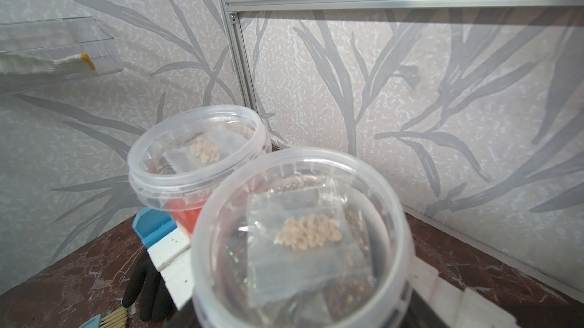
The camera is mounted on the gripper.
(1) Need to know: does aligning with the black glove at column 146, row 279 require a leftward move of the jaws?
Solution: Yes.
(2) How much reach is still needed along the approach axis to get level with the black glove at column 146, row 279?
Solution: 18.3 cm.
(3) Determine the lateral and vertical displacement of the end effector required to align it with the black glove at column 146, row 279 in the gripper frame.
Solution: 28.4 cm to the left, 28.5 cm down.
